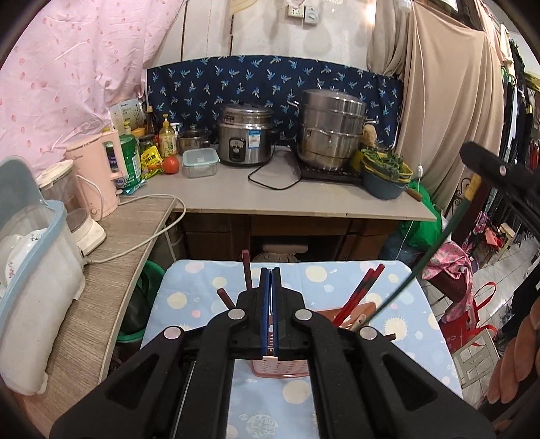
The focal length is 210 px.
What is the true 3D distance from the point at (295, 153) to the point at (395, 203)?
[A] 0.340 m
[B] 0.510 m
B
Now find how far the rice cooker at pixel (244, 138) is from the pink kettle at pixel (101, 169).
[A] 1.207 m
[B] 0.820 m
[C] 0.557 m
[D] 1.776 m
C
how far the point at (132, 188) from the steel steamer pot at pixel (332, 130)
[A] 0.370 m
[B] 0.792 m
B
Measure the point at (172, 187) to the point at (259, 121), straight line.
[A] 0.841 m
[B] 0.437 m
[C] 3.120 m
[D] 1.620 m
B
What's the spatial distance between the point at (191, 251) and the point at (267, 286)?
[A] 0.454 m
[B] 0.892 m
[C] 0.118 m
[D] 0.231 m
B
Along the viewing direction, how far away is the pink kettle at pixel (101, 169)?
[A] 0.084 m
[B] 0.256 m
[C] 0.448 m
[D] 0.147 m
C
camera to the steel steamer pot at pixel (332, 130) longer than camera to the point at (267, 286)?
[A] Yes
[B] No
A
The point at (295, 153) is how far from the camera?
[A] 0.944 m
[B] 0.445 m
A
